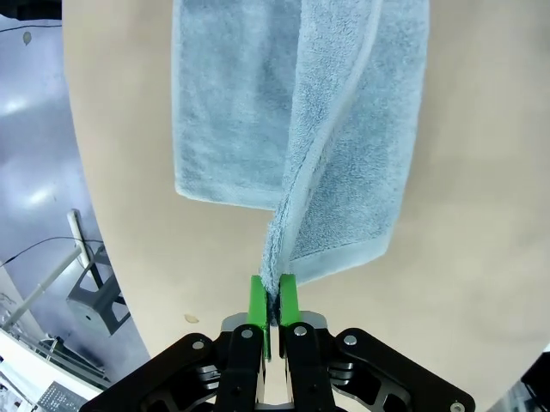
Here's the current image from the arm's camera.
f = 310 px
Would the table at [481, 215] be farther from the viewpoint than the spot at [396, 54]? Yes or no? yes
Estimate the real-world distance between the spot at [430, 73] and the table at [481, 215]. approximately 0.126 m
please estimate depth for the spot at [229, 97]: approximately 0.217 m
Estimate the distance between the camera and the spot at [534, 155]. approximately 0.186 m
